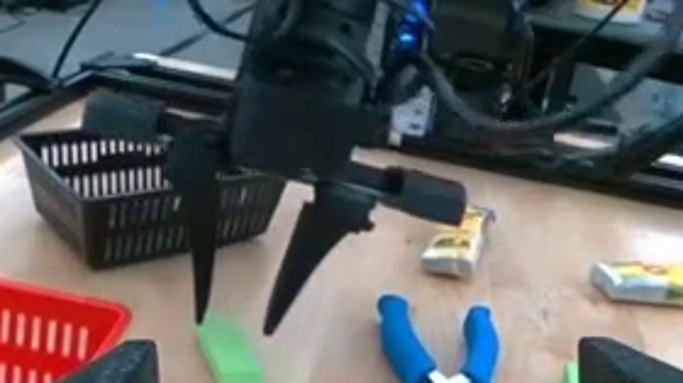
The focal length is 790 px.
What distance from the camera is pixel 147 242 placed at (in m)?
0.469

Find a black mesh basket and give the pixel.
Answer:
[125, 196]

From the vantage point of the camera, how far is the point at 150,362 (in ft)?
0.323

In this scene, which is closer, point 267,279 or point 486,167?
point 267,279

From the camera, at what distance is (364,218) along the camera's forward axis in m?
0.358

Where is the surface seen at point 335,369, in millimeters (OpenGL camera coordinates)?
(-4, -93, -411)

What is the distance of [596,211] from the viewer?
0.687m

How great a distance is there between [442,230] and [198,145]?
0.238 metres

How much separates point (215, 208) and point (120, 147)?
193 millimetres

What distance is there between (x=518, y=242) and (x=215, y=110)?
12.73 inches

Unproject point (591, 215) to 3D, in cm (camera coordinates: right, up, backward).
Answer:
(20.6, -2.1, -67.3)

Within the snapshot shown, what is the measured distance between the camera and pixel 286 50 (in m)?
0.335

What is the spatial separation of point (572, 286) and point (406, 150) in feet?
0.821

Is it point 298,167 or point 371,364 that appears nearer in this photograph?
point 298,167

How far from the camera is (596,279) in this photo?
54.4 centimetres

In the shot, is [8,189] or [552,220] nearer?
[8,189]

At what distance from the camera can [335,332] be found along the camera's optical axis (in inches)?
17.42

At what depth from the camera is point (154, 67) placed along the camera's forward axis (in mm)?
818
